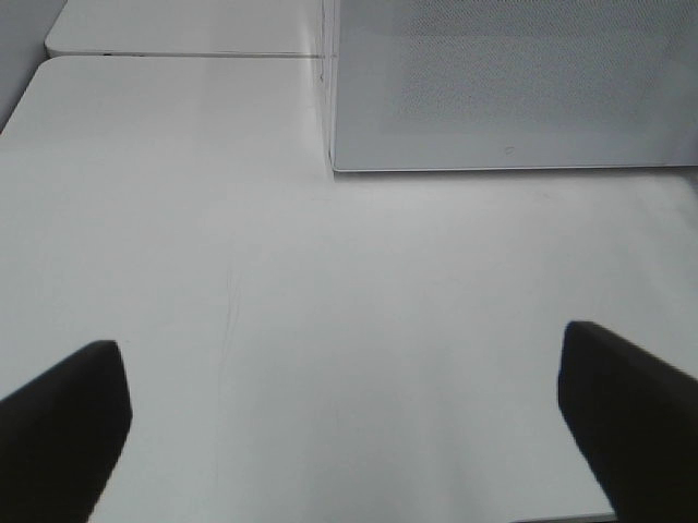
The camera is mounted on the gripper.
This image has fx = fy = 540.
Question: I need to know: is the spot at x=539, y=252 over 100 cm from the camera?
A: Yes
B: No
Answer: B

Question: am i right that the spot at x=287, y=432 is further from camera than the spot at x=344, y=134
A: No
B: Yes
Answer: A

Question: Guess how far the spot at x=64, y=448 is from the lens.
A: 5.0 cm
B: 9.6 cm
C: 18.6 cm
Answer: B

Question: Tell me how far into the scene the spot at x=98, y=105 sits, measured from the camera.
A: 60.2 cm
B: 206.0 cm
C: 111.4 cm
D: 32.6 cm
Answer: A

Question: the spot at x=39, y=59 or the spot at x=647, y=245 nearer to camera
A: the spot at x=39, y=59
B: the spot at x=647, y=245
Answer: B

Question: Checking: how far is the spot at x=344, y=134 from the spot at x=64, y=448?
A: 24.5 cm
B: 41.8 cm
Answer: B

